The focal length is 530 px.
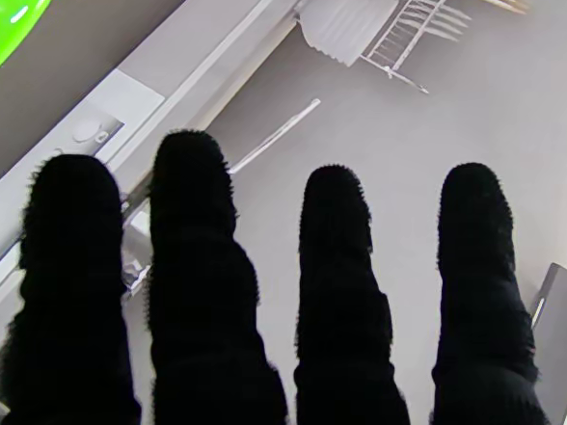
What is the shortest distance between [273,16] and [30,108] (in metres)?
0.25

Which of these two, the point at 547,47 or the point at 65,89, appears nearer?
the point at 65,89

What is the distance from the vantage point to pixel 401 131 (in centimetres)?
49.8

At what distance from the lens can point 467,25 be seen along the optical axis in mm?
547

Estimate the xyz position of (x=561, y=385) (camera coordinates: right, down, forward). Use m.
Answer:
(0.227, 0.140, 0.431)

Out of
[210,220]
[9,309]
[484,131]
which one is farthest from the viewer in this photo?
[484,131]

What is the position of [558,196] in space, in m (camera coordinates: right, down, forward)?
(0.265, -0.016, 0.493)

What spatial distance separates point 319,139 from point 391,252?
12.2cm

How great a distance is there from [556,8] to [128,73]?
480 millimetres

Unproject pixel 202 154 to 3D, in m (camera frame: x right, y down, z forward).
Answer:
(-0.017, -0.012, 0.112)

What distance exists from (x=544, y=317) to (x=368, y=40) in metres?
0.31

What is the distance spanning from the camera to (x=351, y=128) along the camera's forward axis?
19.49 inches

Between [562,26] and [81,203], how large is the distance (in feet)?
2.03

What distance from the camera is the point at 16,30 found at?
8.69 inches

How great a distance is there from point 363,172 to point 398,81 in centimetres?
10.9

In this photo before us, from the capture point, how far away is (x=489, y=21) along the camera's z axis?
55.2 cm

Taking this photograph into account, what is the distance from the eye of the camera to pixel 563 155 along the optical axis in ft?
1.67

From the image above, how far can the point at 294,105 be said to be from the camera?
498 millimetres

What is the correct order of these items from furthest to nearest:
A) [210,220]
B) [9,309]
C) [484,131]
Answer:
[484,131]
[9,309]
[210,220]

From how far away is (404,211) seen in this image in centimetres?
47.4

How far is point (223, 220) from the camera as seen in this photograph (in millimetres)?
111

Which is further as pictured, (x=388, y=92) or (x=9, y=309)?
(x=388, y=92)
